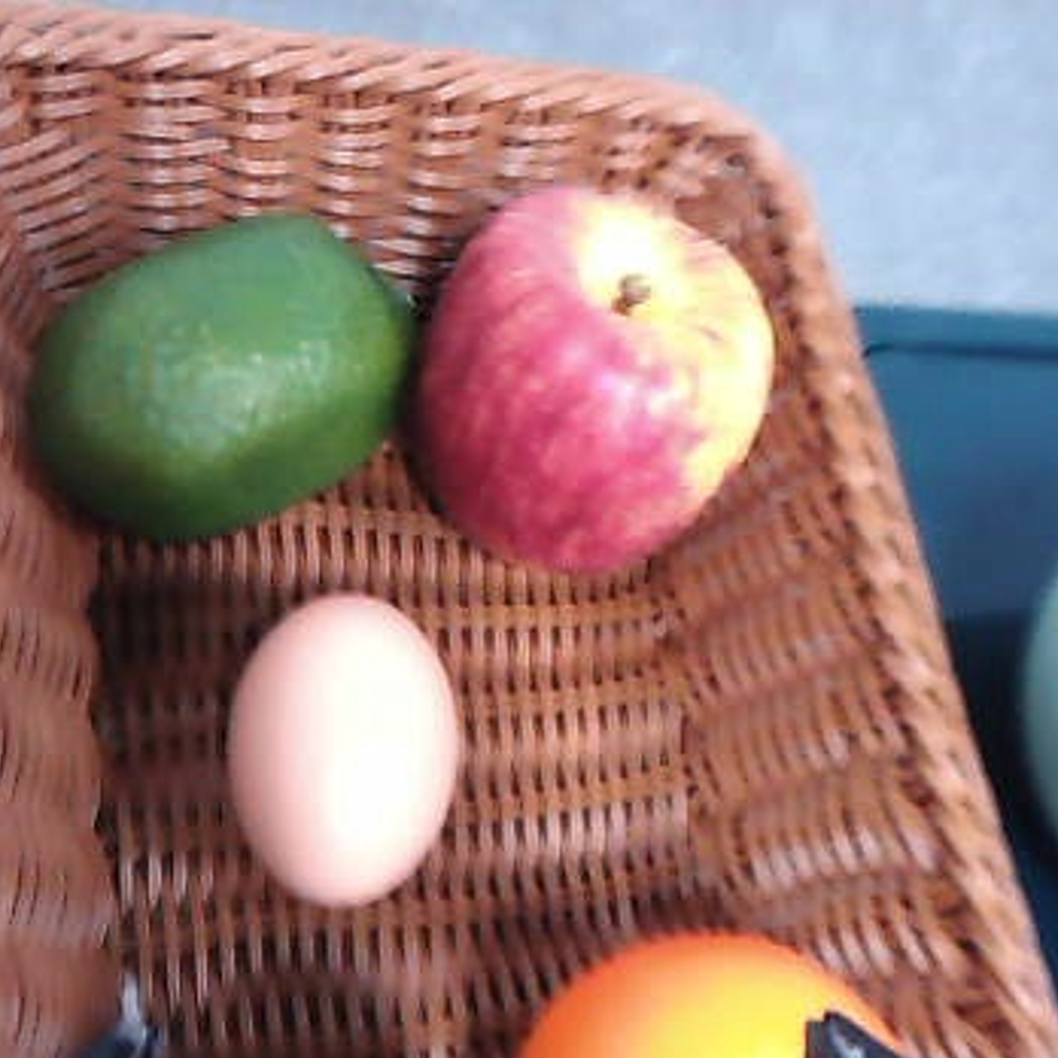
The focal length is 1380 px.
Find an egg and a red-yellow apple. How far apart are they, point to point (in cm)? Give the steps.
Egg: pixel (345, 743), depth ≈ 25.1 cm
Red-yellow apple: pixel (600, 342), depth ≈ 25.8 cm
Offset across the image ≈ 8.9 cm
Depth offset = 25.8 - 25.1 = 0.7 cm
Distance = sqrt(offset across the image^2 + depth offset^2) = sqrt(8.9^2 + 0.7^2) = 8.9 cm
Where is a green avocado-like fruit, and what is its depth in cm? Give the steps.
Location: (217, 381)
Opposite edges: (44, 467), (395, 291)
Size in pixels = sqrt((395 - 44)^2 + (467 - 291)^2) = 393 px
Actual size ≈ 7.7 cm
Depth = focal length * actual size / size in pixels = 1380 * 7.7 / 393 = 27.0 cm
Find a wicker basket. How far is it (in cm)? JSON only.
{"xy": [722, 743], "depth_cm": 30.7}
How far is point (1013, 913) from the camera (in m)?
0.26
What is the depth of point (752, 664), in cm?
30.5
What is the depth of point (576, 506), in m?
0.28
